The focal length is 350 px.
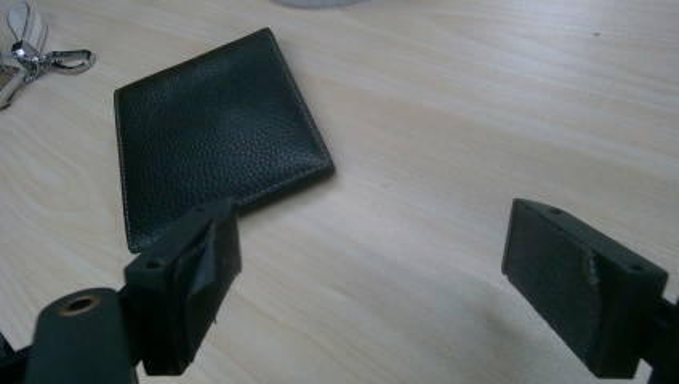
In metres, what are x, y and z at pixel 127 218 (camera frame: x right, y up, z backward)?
(-0.101, -0.013, -0.165)

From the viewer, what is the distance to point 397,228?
145mm

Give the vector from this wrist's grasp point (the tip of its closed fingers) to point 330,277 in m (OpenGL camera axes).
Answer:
(-0.012, -0.028, -0.028)

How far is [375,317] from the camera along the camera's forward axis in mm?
129

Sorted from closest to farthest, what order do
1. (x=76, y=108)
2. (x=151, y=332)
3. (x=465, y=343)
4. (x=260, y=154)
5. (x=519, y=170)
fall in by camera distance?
(x=151, y=332)
(x=465, y=343)
(x=519, y=170)
(x=260, y=154)
(x=76, y=108)

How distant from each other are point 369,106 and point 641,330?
14.2 cm

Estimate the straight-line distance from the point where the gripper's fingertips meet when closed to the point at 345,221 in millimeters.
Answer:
40

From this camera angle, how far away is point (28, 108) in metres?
0.247

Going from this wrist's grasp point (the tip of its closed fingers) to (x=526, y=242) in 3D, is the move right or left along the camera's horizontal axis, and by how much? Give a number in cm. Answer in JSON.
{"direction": "right", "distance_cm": 3.9}

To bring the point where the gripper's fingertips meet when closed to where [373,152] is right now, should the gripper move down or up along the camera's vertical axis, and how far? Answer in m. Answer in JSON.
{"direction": "up", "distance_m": 0.025}

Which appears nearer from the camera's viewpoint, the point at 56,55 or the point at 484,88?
the point at 484,88

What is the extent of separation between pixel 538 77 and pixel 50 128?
295mm

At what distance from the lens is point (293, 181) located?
15.7 centimetres

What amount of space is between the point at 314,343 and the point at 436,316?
0.046m

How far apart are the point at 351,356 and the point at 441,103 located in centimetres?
12.2

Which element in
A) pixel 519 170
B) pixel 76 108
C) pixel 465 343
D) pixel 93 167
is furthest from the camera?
pixel 76 108

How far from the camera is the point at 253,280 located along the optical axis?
0.146 metres

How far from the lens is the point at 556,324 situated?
0.258ft

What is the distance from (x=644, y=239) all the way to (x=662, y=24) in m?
0.116

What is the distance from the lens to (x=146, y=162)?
178mm

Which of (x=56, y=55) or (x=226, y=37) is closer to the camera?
(x=226, y=37)

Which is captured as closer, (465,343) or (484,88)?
(465,343)

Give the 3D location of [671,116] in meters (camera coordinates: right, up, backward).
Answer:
(0.137, 0.031, -0.143)

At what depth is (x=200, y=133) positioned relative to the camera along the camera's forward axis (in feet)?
0.591

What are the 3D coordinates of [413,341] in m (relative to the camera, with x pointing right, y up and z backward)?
(0.026, -0.053, -0.122)

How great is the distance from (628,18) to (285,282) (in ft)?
0.688

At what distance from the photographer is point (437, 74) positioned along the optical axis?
7.17 inches
